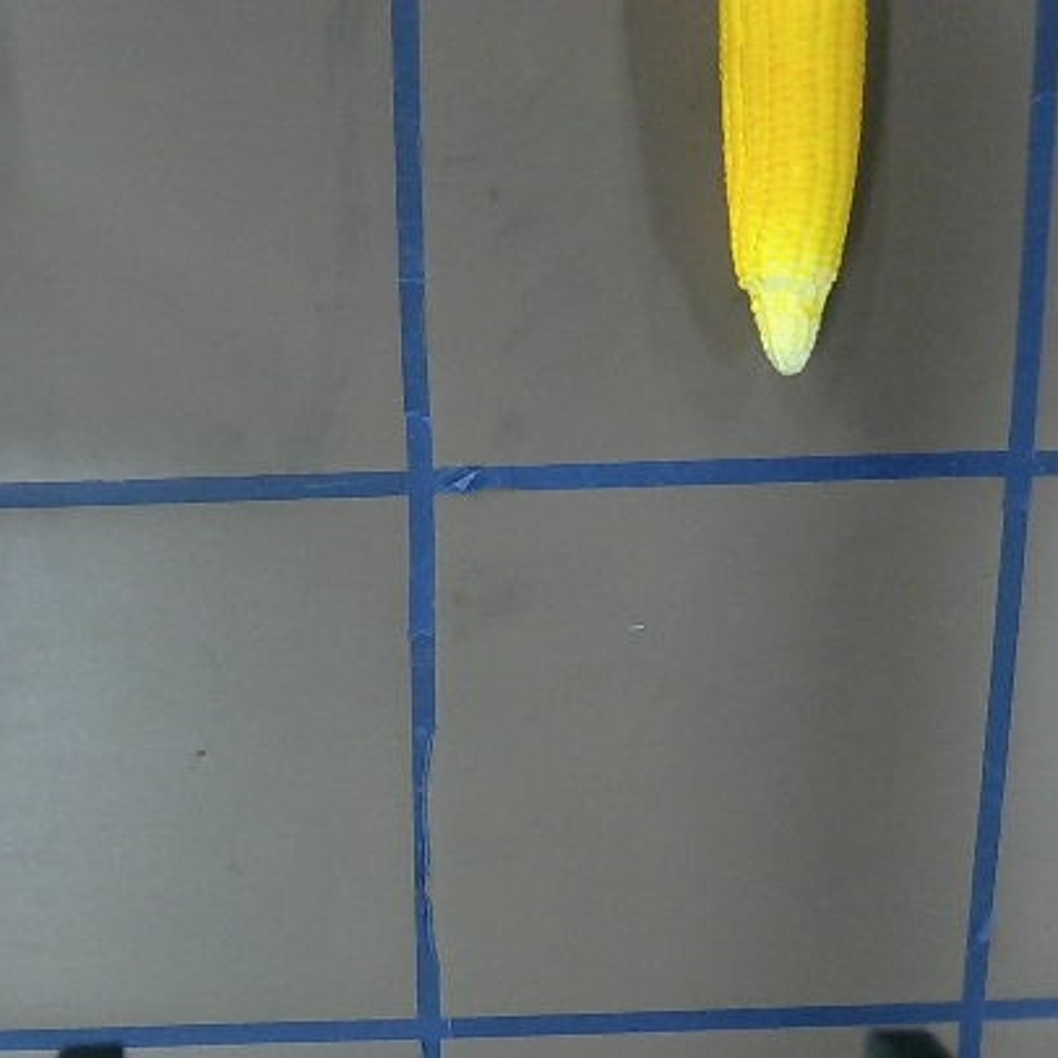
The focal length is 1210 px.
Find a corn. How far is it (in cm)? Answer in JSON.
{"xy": [790, 53], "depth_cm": 40.6}
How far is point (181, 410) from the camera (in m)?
0.47
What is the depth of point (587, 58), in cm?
44.4
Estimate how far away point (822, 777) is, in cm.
50.7
